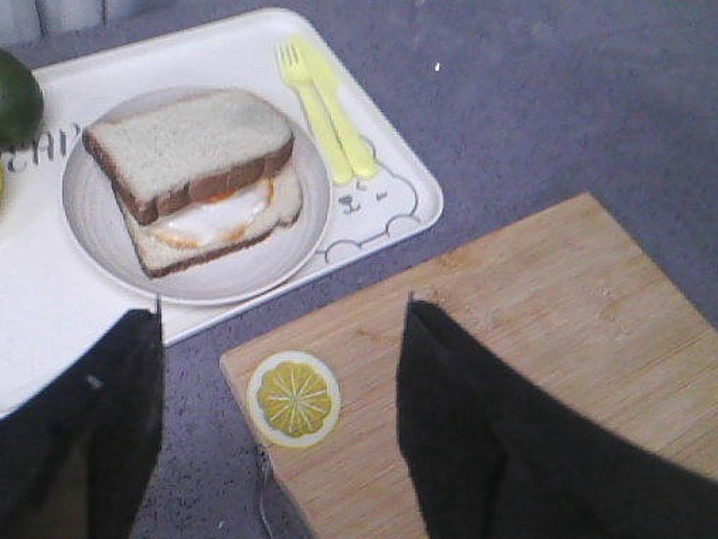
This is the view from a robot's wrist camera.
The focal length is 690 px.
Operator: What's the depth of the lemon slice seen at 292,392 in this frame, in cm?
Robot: The camera is 42.4 cm from the lemon slice seen at 292,392.
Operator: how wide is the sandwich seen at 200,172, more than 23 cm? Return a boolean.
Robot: False
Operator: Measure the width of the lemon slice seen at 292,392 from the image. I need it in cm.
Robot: Just about 5.7 cm.
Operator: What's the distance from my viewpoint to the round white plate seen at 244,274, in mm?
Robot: Roughly 490 mm.
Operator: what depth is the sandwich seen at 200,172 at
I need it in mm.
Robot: About 468 mm from the camera.
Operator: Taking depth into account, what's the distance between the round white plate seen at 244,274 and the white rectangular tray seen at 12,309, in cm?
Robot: About 15.4 cm.
